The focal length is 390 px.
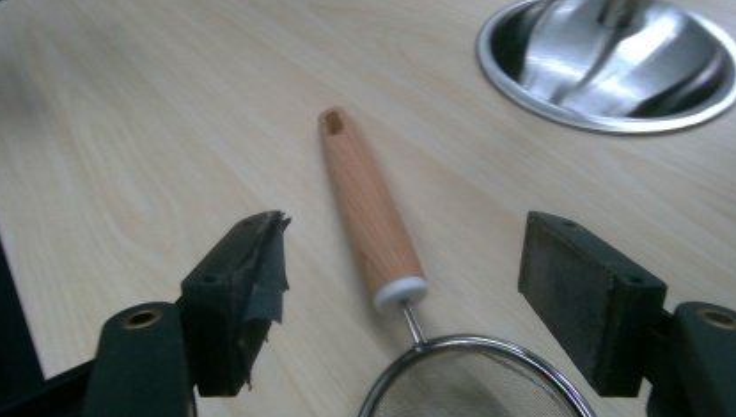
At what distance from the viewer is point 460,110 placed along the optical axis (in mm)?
217

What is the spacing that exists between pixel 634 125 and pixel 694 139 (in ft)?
0.096

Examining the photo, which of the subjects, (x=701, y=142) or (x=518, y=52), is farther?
(x=518, y=52)

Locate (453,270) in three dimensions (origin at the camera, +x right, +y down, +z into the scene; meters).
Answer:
(0.036, 0.026, 0.162)

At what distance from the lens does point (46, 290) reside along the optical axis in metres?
0.175

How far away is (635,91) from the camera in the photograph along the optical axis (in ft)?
0.687

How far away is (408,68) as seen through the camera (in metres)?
0.245

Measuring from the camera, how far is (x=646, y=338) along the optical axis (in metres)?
0.067

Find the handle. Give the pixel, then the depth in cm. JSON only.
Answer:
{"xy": [366, 204], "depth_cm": 16.1}

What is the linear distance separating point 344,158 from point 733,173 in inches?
7.09

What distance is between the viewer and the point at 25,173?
221 mm

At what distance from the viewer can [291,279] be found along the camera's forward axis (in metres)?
0.166

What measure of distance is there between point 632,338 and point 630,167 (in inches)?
5.82

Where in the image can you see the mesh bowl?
[472,387]

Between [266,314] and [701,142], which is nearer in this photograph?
[266,314]

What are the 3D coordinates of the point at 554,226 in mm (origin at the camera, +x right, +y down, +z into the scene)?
(42, 4, 87)

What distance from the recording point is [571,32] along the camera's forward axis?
0.245m

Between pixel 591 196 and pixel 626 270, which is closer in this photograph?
pixel 626 270

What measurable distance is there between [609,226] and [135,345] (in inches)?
7.04
